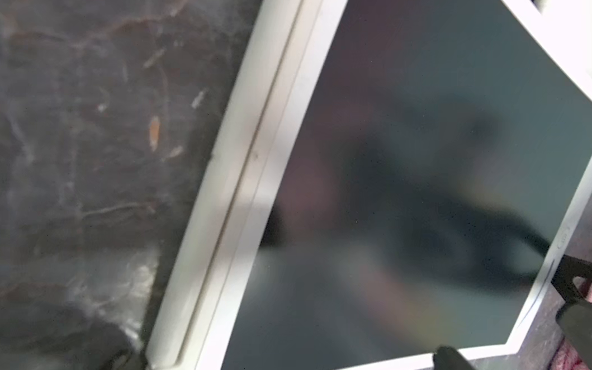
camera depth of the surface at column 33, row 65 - 2.6 in
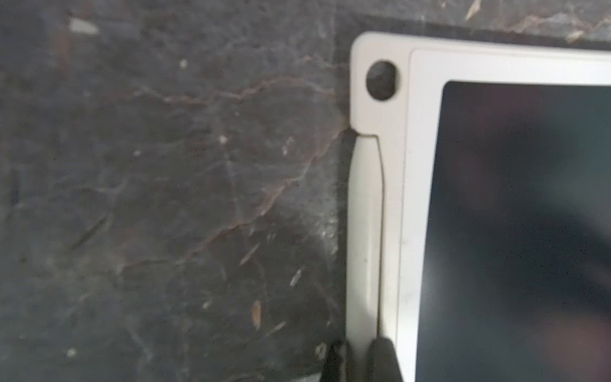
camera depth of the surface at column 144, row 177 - 3.0 in
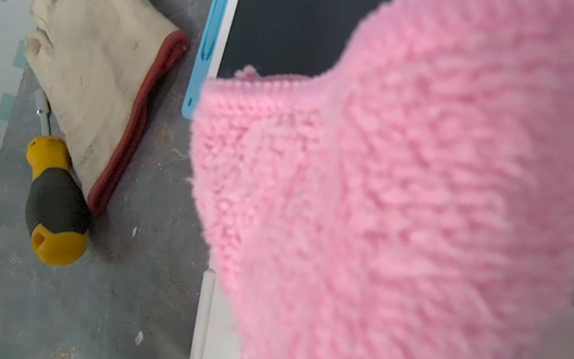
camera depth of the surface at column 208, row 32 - 9.5 in
